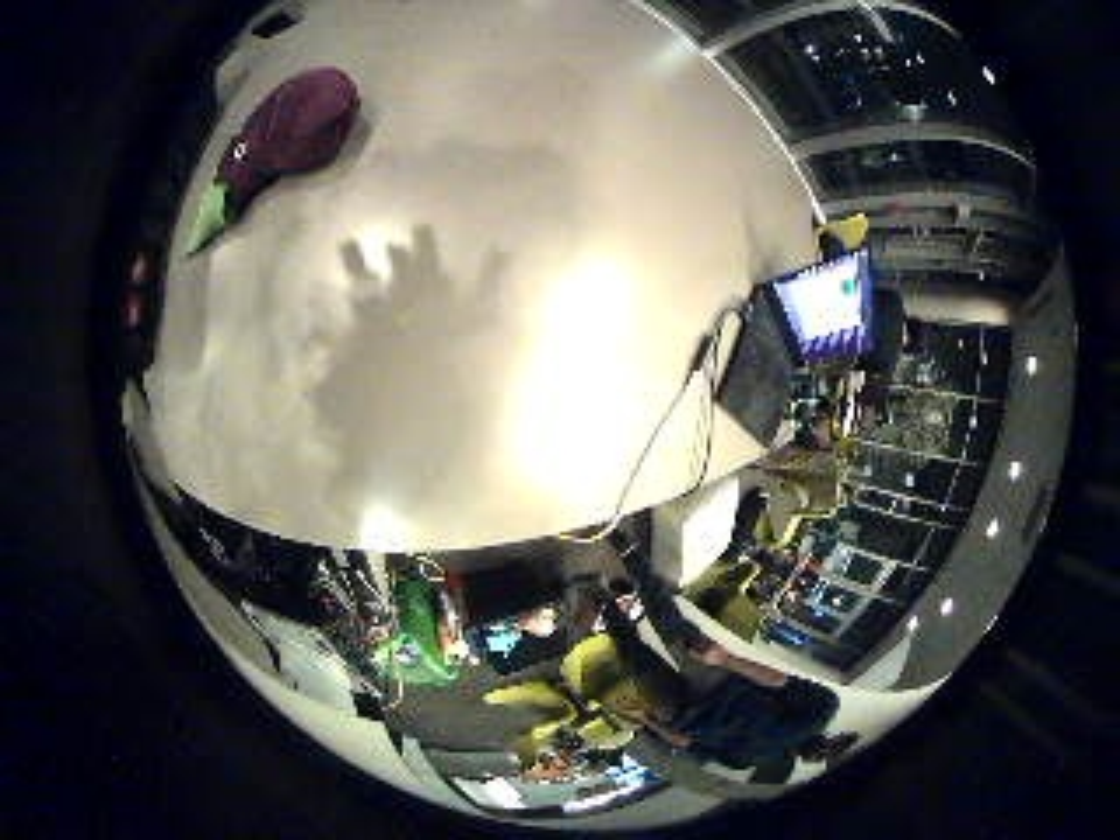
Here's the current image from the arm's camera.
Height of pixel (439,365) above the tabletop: 0.0 cm
